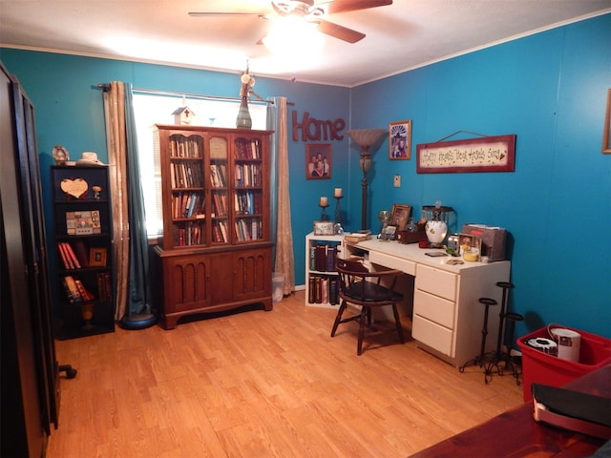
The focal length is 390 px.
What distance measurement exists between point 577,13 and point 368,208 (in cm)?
252

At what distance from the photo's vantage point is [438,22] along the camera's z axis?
2594mm

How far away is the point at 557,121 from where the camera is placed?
264 cm

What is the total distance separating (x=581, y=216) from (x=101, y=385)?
330cm

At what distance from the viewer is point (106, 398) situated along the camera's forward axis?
2.42 m

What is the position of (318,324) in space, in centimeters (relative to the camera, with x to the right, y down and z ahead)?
(12, 88, 361)

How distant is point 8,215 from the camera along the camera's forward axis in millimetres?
1375

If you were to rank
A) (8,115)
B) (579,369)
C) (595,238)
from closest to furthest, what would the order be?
(8,115) → (579,369) → (595,238)

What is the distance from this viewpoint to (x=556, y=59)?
2.62m

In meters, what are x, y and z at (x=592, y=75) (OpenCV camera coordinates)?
(1.78, -0.95, 2.44)

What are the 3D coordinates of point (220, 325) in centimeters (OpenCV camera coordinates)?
(-78, 88, 358)

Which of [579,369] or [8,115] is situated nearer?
[8,115]

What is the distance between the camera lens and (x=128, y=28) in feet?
8.97

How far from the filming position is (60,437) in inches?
81.0

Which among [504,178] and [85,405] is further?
[504,178]

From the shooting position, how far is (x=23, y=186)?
175cm

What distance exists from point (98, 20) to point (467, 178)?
116 inches

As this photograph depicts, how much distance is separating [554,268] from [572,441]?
2.13 meters

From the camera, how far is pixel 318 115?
4.45 m

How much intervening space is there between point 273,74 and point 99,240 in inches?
92.6

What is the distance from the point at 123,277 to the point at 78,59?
6.25ft

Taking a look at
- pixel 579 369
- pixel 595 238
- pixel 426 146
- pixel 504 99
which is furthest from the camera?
pixel 426 146

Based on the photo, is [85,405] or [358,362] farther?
[358,362]
